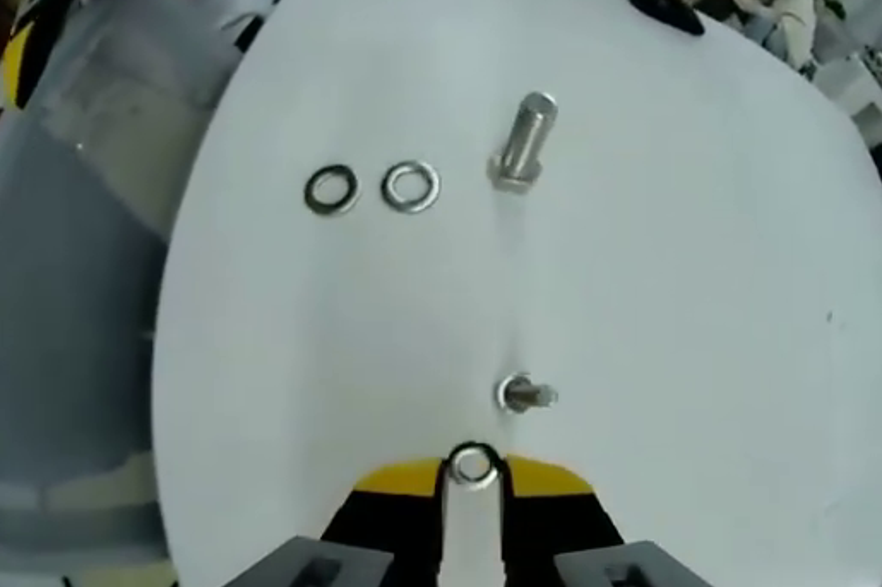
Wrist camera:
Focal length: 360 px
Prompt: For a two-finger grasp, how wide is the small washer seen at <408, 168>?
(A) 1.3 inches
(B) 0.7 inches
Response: A

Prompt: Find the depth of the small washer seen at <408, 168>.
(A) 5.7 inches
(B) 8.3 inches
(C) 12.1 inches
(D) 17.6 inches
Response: B

